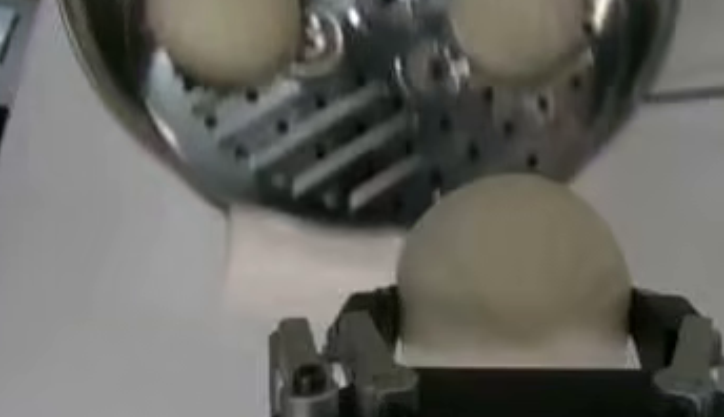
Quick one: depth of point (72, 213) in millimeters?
Its depth is about 530 millimetres.

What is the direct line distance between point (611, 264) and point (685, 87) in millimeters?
Close to 377 millimetres.

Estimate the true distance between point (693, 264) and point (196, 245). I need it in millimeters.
Close to 367 millimetres.

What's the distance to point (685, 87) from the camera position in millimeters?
526 millimetres from the camera.

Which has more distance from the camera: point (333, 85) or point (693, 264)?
Point (693, 264) is more distant.

